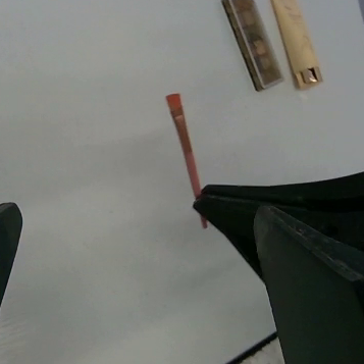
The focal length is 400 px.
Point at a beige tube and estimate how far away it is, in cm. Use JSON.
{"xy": [297, 38], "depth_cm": 55.2}
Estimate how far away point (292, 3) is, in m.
0.578
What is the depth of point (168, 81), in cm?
44.3
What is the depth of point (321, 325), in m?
0.092
